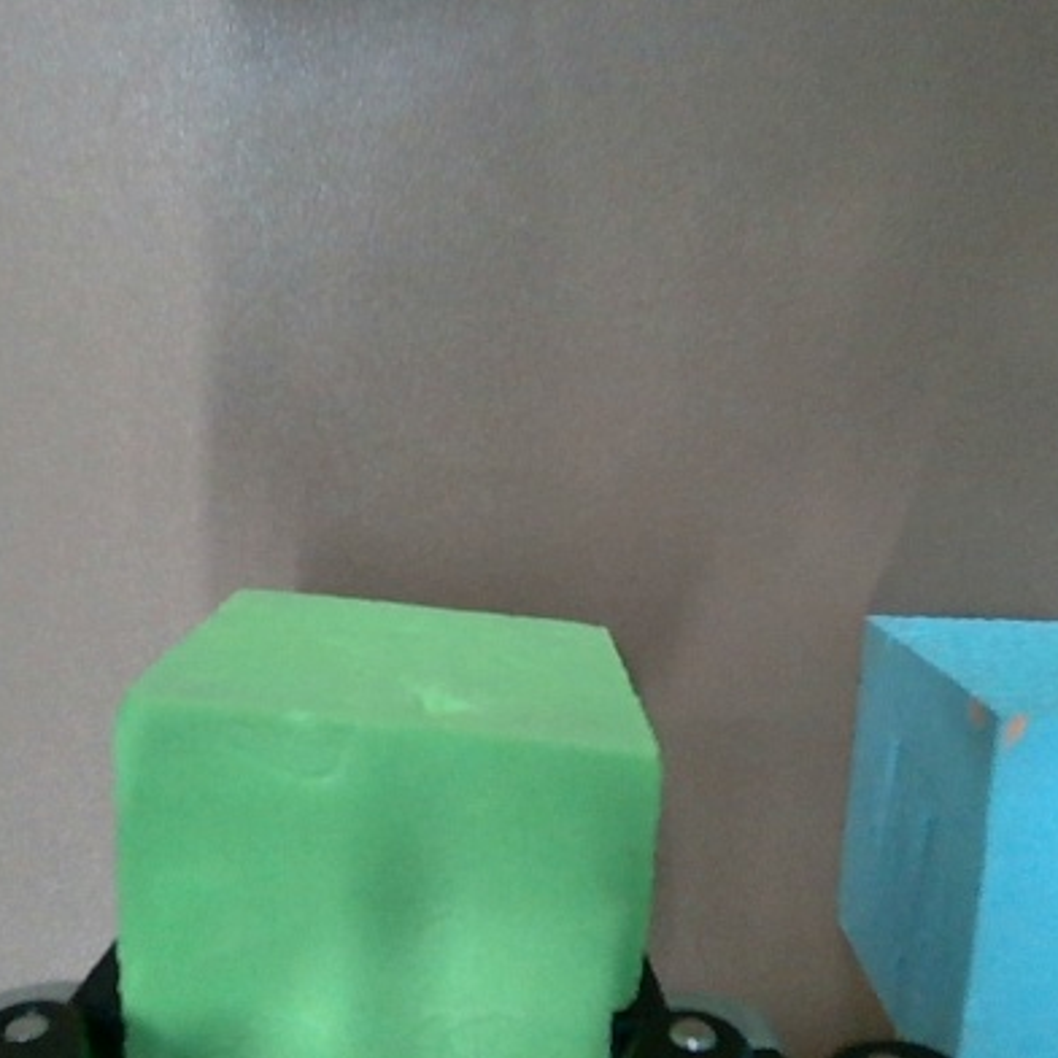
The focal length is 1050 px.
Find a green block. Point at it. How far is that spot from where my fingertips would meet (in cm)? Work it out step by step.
Where the fingertips would meet: pixel (388, 965), depth ≈ 16.4 cm
Green block: pixel (387, 808), depth ≈ 11.4 cm
Ahead = object depth - fingertip depth = 11.4 - 16.4 = -5.0 cm
Right of the fingertips ≈ 0.3 cm
Down from the fingertips ≈ -3.6 cm
Total distance = √(ahead² + right² + down²) = √((-5.0)² + 0.3² + (-3.6)²) = 6.2 cm
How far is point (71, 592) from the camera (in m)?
0.192
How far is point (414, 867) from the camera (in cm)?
11.5
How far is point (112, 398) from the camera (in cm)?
18.6
